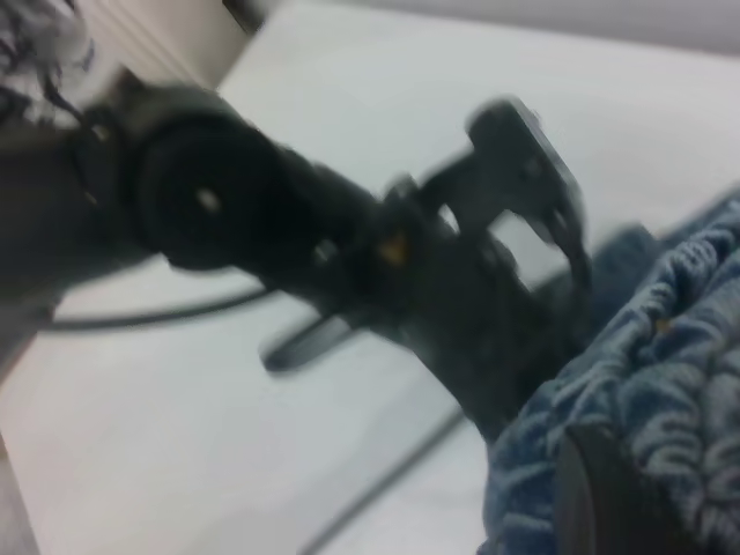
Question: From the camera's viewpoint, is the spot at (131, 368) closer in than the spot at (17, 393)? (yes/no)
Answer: Yes

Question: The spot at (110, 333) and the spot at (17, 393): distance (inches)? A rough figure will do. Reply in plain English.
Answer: Approximately 6 inches.

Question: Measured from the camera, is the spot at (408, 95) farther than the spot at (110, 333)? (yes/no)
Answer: No

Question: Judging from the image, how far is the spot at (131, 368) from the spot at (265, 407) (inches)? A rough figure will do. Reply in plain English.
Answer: About 8 inches.

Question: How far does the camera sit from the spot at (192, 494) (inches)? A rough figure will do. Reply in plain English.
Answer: That's 21 inches.

